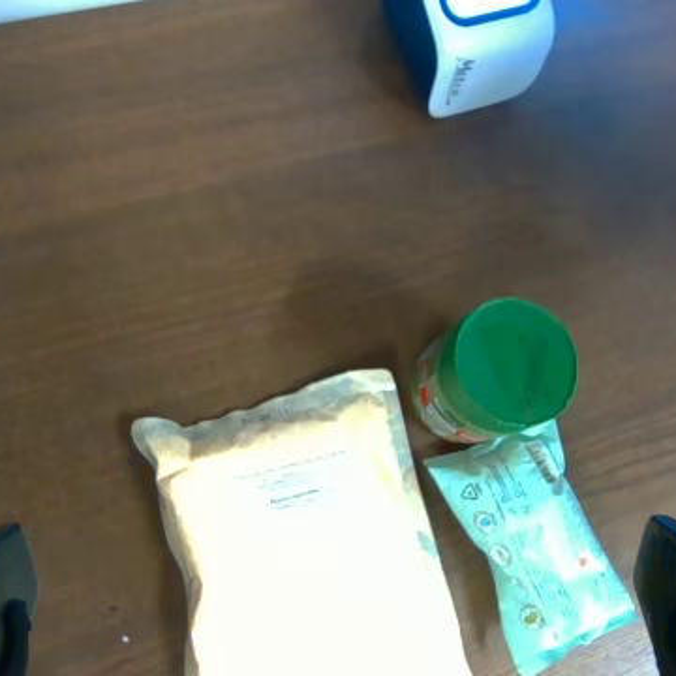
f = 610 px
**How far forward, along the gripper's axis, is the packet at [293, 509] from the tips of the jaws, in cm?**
18.1 cm

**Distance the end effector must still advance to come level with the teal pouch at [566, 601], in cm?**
15.7 cm

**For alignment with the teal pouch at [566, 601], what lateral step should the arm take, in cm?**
right 12.1 cm

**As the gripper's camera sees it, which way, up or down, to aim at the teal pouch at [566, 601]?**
down

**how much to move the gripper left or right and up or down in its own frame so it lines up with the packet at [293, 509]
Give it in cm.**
left 2.4 cm; down 15.2 cm

